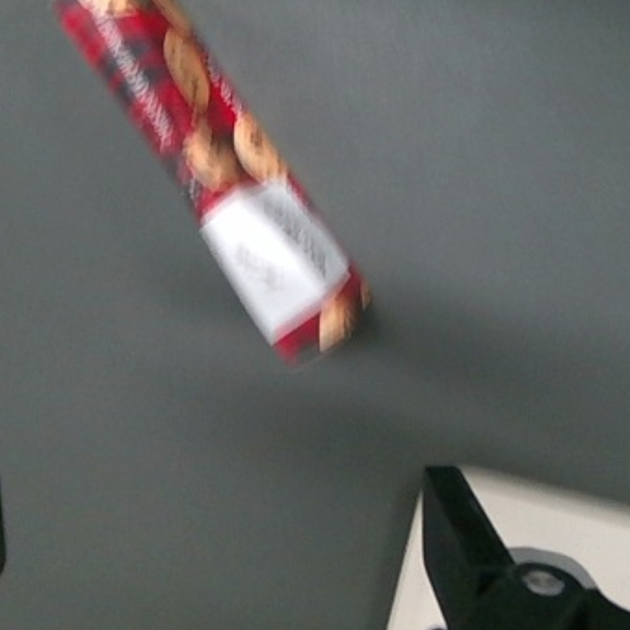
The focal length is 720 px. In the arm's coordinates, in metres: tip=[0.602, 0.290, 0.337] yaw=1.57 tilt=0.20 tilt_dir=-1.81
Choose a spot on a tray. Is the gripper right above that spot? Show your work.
Tray: pixel (627, 584)
Where the gripper would land: (330, 269)
Offset right in the picture ≈ 0.177 m
Offset up in the picture ≈ -0.182 m
Picture right, in the arm's axes = (cos(yaw), sin(yaw)) = (cos(1.57), sin(1.57)) = (0.001, 1.000)
Picture up, in the arm's axes = (-sin(yaw), cos(yaw)) = (-1.000, 0.001)
Move = offset right * picture right + offset up * picture up = 0.177 * (0.001, 1.000) + (-0.182) * (-1.000, 0.001) = (0.182, 0.177) m
New position = tip + move = (0.602, 0.290) + (0.182, 0.177) = (0.784, 0.467) m
Distance to move = sqrt(0.182^2 + 0.177^2) = 0.254 m
Lined up (within 0.02 m)? 0.254 >= 0.02, so no
